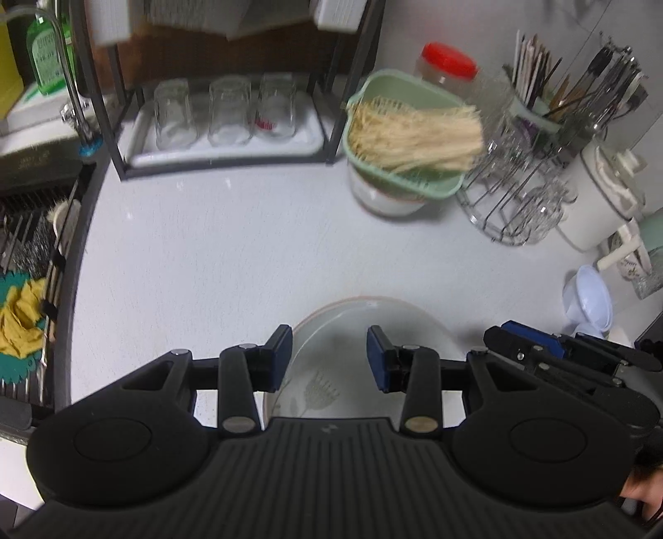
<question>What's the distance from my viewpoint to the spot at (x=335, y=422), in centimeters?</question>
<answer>6.1</answer>
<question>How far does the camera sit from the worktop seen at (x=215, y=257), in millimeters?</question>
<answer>311</answer>
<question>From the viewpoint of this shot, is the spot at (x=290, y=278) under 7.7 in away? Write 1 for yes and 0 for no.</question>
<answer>0</answer>
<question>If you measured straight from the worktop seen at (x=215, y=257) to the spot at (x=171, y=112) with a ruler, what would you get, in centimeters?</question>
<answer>21.1</answer>
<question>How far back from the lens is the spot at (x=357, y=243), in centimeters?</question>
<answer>35.9</answer>
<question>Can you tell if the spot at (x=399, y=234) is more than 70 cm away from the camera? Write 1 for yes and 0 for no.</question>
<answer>0</answer>
